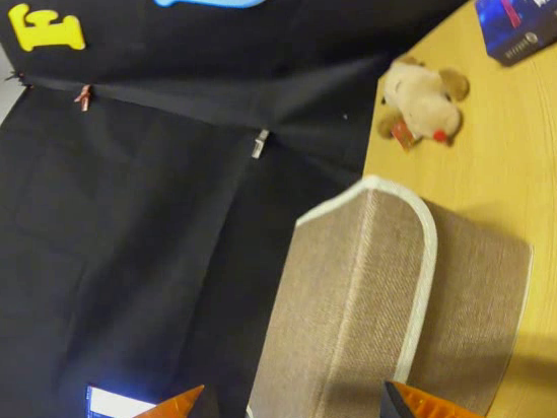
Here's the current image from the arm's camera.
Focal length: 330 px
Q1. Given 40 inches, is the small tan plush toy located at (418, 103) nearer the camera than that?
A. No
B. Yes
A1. B. Yes

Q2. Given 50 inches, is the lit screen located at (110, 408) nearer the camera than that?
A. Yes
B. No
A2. A. Yes

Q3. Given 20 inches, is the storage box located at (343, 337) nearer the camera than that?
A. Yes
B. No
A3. A. Yes

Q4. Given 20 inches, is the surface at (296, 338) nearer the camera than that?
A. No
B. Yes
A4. B. Yes

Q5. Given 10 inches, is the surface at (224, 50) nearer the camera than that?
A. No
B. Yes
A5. A. No

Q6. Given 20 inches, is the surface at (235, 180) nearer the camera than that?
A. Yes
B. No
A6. B. No

